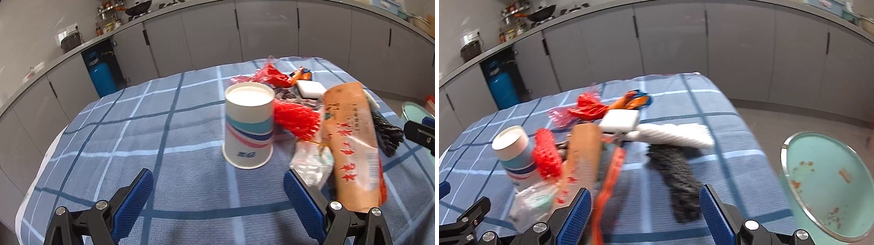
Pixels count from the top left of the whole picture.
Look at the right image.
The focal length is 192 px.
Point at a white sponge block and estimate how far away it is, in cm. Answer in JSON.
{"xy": [620, 120], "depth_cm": 30.4}
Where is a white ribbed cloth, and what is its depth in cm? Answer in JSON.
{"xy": [677, 135], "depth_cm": 22.7}
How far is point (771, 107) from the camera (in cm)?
108.5
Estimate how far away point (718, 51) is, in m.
0.996
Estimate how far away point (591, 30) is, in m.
1.143
